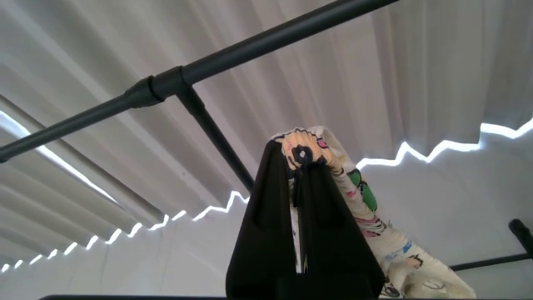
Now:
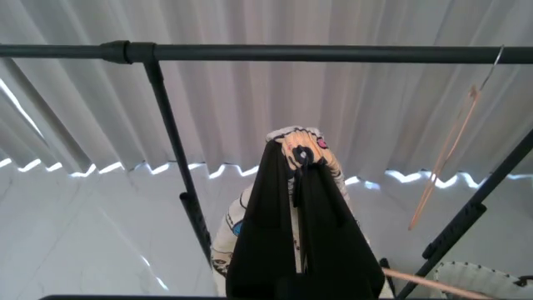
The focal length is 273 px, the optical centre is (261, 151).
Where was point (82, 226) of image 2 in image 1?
[176, 276]
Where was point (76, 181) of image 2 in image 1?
[158, 232]
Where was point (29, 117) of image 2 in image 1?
[100, 190]
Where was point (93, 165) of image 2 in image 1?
[166, 215]
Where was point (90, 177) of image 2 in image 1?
[167, 225]
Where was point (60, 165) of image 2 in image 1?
[139, 225]
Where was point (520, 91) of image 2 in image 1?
out of view
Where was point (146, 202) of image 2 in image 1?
[226, 236]
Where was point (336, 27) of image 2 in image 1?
out of view
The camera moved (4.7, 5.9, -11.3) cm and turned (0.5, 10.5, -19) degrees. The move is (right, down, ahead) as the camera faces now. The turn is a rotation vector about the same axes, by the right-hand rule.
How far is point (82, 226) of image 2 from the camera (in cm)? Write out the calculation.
Match in image 1: (176, 276)
Lens distortion: small
Corrected for the turn = (176, 276) rotated by (-0.5, -10.5, 19) degrees = (76, 244)
Parallax in y = 244 - 226 = 18 px
Pixels from centre = 244 - 151 = 93 px
Depth = (focal length * move down - pixels from centre * move ahead) / parallax = (273 * 5.9 - 93 * (-11.3)) / 18 = (1610.7 - (-1050.9)) / 18 = 2661.6 / 18 = 147.9 cm
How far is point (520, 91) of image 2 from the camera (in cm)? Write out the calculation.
Match in image 1: out of view, so can't triangulate
Depth by eye: about 110.2 cm
